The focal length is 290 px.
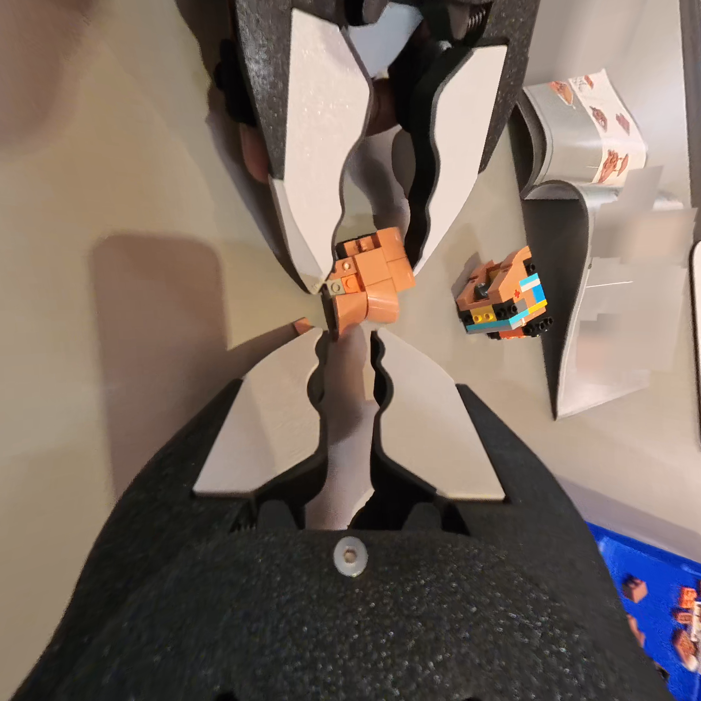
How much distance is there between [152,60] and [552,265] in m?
0.26

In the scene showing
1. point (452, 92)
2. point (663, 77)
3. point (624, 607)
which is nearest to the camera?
point (452, 92)

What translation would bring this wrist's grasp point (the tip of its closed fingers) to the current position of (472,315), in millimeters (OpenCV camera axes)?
(75, -13, 34)

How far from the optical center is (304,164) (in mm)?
100

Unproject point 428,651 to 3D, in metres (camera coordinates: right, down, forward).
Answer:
(0.011, 0.041, 0.041)

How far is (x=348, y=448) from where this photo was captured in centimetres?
15.7

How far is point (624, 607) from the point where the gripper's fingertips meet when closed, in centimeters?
31.7

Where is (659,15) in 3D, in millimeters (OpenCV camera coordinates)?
(310, -335, 294)

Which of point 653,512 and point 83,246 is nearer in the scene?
point 83,246

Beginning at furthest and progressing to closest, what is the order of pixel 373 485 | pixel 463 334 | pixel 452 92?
pixel 463 334, pixel 452 92, pixel 373 485

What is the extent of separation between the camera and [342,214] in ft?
0.38

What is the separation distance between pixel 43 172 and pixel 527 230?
267 mm

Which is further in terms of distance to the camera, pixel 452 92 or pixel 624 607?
pixel 624 607

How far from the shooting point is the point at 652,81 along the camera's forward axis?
285 mm

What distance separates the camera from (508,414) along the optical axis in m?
0.20

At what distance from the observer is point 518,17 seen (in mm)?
96

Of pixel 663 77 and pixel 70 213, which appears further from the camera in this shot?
pixel 663 77

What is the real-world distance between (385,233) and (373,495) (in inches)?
5.44

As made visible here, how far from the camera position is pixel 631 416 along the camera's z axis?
0.25 metres

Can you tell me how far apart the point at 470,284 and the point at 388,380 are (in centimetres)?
12.0

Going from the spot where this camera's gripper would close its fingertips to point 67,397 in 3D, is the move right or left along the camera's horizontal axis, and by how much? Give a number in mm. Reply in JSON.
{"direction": "left", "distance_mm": 110}

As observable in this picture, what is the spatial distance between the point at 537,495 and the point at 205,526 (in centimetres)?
7.0

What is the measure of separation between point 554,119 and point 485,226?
0.08 metres

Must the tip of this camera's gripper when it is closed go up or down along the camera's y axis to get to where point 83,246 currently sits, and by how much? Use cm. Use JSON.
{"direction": "up", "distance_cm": 3.4}

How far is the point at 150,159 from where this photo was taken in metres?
0.13

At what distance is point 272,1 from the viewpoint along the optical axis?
0.07 meters

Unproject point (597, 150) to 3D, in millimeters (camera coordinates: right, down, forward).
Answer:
(177, -144, 211)
